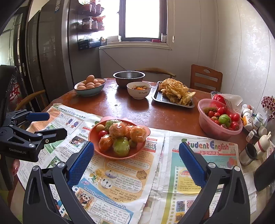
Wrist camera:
How far off is the point at (x=128, y=137) from whoever took this picture, in centimetres? Digits only.
26.7
What's the z-distance of the point at (x=75, y=194) from the camera, in centimetres? Digits only.
15.0
In terms of distance to the camera, which is greater: the point at (x=93, y=106) or the pink bowl at (x=216, y=132)?
point at (x=93, y=106)
Please verify whether the lens is less than 170 cm from the point at (x=158, y=71). Write 1 for yes and 0 for no.
1
